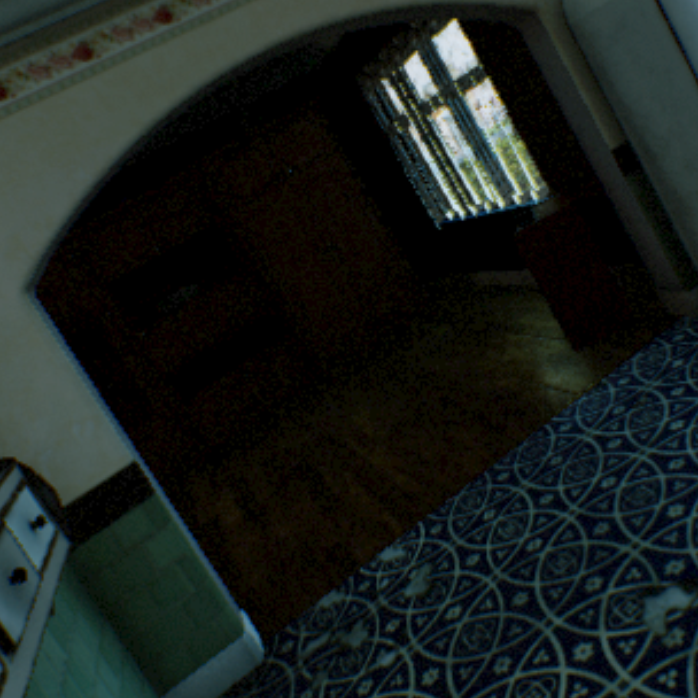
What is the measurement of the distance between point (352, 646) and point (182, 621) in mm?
802

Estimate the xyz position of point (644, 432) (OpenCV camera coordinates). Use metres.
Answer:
(1.42, 0.38, 3.51)

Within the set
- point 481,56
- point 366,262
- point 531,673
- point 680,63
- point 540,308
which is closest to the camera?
point 531,673

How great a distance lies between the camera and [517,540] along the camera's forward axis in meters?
3.35

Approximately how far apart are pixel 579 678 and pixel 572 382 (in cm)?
222

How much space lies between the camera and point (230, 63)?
3.44 m

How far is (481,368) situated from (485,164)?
80.8 inches

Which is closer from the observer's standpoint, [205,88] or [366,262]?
[205,88]

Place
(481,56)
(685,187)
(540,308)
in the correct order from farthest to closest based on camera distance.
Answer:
(540,308)
(481,56)
(685,187)

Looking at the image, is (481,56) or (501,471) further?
(481,56)

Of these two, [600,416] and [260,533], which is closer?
[600,416]

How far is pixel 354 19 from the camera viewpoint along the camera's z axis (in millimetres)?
3612

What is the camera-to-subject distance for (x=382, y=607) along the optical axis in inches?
139

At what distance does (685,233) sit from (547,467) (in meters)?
1.58

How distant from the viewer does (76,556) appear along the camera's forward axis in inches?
137

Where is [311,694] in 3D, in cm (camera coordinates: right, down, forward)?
(-14, 139, 327)

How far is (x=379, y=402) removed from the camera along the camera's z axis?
619 cm

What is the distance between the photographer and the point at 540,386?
465 cm

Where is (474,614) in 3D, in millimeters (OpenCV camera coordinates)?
(515, 1035, 3094)

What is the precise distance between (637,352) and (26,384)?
10.7 ft

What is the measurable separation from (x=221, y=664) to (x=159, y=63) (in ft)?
9.19

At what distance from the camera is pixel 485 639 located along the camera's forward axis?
115 inches

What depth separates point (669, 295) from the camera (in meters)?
4.38
